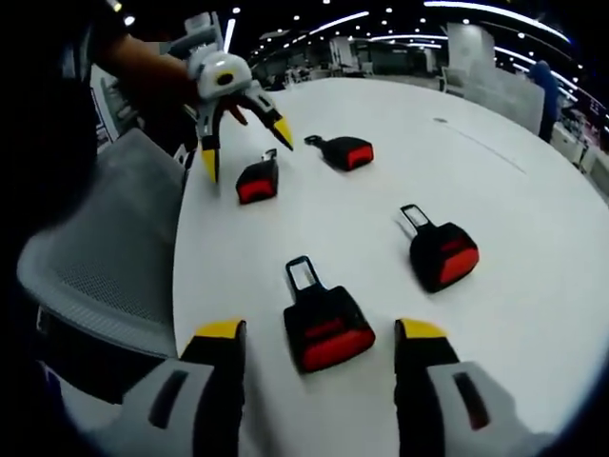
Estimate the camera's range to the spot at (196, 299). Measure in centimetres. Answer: around 16.4 centimetres
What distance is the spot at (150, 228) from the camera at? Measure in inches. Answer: around 8.9 inches
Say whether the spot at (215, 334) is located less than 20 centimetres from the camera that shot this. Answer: yes
